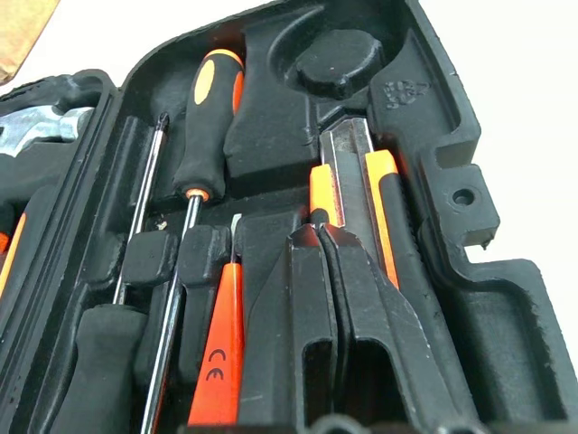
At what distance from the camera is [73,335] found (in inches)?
4.58

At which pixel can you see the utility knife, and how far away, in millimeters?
[347, 170], 118 millimeters

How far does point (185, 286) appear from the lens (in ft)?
0.372

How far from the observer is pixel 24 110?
0.655ft

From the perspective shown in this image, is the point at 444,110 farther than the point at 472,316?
Yes

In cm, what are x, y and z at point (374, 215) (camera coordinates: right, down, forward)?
(2.5, -0.1, 10.6)

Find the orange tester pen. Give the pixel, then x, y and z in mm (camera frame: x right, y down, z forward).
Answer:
[223, 351], at (-18, 37, 98)

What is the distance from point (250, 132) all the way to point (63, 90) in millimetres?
134

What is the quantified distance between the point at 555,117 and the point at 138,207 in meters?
0.153

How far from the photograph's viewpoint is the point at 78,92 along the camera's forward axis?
199 millimetres

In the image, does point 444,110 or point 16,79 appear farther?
point 16,79

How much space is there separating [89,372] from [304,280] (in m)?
0.078

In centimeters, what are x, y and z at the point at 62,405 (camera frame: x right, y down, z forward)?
(-6.4, 5.3, 10.0)

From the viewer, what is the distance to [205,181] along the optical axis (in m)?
0.134

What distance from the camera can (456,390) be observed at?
7.8cm

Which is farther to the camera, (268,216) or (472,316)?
(268,216)

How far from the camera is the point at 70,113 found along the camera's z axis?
0.599 ft

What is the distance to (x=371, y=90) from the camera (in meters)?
0.128
